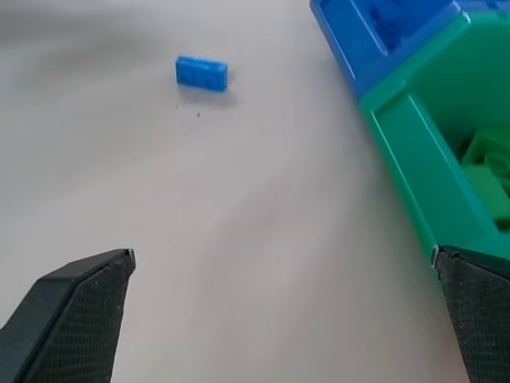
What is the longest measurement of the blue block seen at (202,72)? About 1.4 inches
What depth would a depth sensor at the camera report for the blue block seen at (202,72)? About 11.1 inches
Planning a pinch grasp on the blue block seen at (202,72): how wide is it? About 0.7 inches
